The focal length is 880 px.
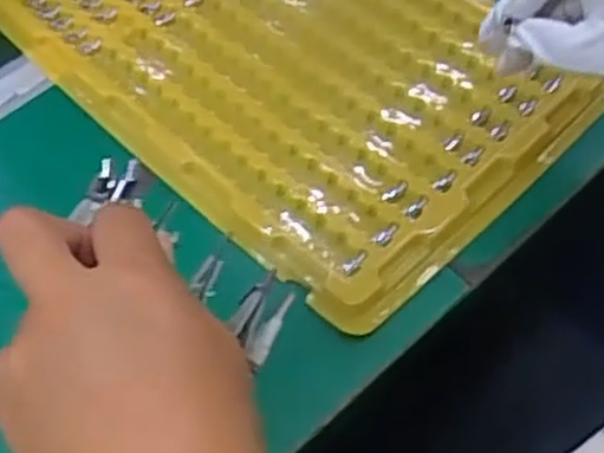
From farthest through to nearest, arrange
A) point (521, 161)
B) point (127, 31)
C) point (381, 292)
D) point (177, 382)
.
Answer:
point (127, 31), point (521, 161), point (381, 292), point (177, 382)

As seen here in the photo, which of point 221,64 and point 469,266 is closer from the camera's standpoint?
point 469,266

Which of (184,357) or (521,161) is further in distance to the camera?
(521,161)

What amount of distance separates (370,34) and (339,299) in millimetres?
215

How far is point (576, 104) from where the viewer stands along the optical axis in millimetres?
572

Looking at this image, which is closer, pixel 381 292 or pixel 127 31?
pixel 381 292

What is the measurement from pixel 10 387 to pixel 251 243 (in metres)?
0.265

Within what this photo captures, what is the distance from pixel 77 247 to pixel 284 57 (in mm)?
321

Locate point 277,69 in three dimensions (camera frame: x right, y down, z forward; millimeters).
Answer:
(-17, -107, 592)

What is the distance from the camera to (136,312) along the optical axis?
0.865ft

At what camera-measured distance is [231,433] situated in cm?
26.7

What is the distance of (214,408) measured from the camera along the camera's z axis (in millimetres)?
267

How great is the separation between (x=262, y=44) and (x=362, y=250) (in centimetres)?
17.8

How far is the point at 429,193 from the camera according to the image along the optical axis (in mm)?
542

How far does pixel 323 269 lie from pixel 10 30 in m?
0.296

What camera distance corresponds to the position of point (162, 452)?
0.257 meters

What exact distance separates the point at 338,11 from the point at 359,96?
77 mm

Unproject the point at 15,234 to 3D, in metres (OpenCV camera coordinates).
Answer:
(-0.097, 0.003, 0.293)

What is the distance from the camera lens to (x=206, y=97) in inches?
22.93

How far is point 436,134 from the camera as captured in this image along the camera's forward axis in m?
0.566

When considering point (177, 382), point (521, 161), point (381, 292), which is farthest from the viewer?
point (521, 161)

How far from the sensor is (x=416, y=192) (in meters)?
0.542

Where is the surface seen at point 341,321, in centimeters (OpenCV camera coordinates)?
(2.2, 5.3, 49.8)
